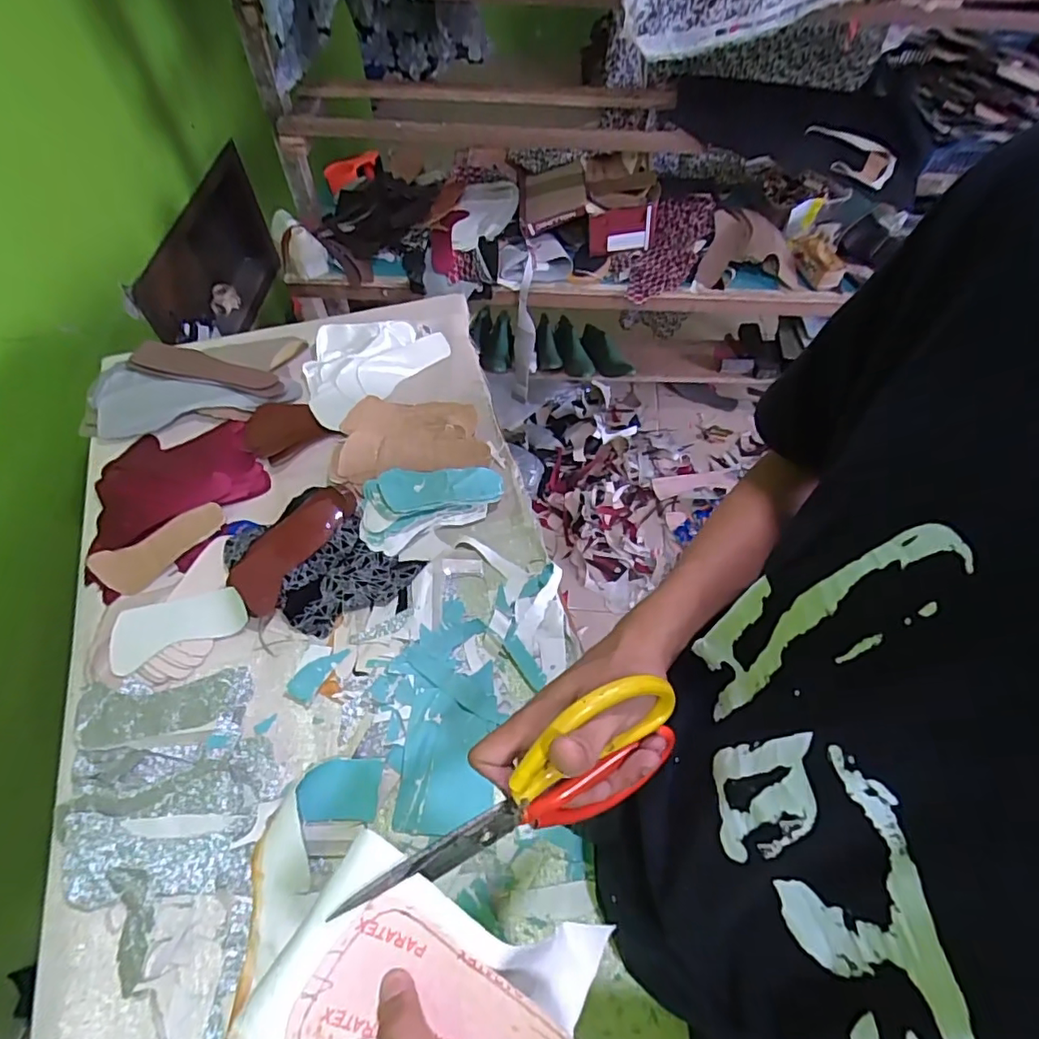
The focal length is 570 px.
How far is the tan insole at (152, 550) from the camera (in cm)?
77.0
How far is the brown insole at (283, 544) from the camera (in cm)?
76.1
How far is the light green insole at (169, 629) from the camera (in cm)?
70.0
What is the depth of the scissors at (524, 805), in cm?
33.2
